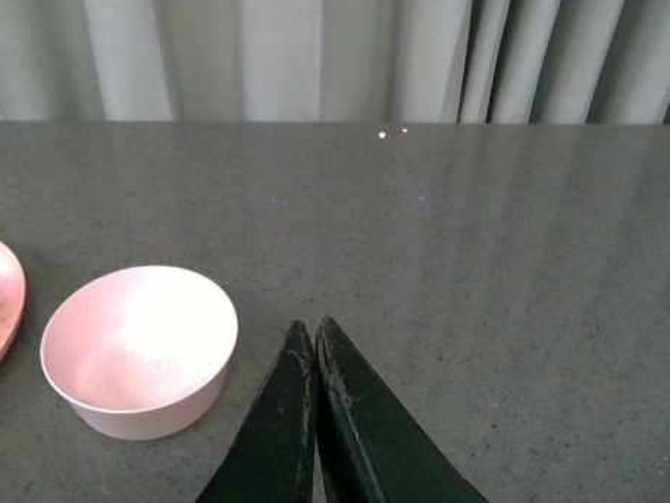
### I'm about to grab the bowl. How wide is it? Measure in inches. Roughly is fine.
Approx. 5 inches.

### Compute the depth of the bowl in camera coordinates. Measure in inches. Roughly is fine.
Approx. 16 inches.

